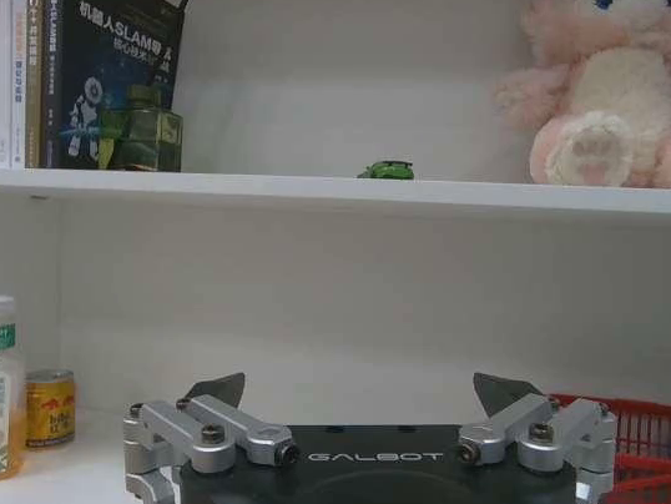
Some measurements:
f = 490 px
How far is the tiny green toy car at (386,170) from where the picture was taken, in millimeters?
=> I'd estimate 452mm.
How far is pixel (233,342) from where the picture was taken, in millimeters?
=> I'd estimate 702mm.
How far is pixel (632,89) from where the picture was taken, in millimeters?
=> I'd estimate 460mm.
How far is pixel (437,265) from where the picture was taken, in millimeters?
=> I'd estimate 638mm.
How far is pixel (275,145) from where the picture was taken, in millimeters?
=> I'd estimate 685mm.
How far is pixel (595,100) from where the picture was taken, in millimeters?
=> I'd estimate 470mm.
